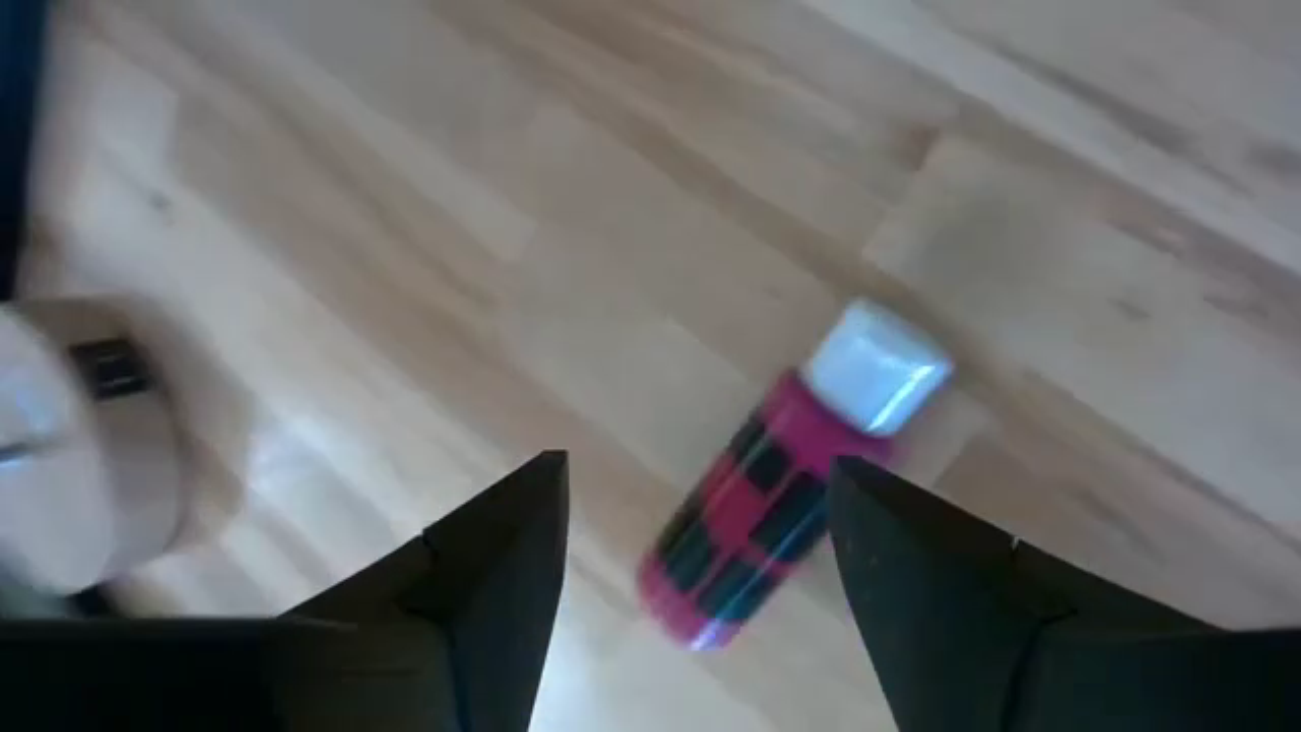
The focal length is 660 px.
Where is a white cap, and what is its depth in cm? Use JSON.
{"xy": [879, 367], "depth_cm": 14.6}
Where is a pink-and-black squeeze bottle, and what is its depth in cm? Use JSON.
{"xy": [747, 525], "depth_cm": 16.5}
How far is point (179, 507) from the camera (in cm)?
31.5
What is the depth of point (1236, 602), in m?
0.15
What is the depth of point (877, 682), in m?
0.19
